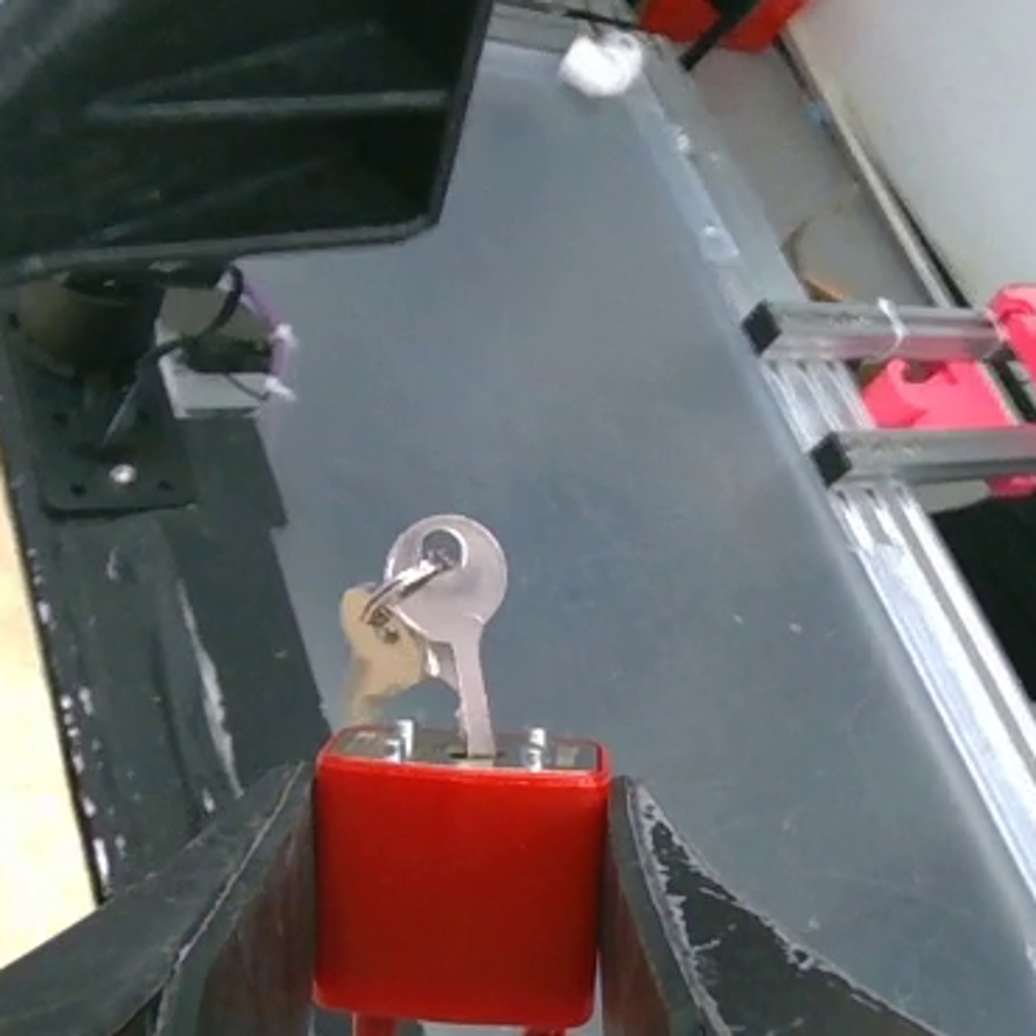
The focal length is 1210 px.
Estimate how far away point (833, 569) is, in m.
0.767
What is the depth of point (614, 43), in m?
0.919
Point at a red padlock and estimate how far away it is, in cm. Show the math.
Pixel: (460, 838)
Endpoints: (447, 1020), (464, 754)
Apparent size = √((464 - 447)² + (1020 - 754)²) = 267 px
Real size ≈ 3.1 cm
Depth = focal length × real size / apparent size = 1210 × 3.1 / 267 = 14.0 cm
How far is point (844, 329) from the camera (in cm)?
87.6
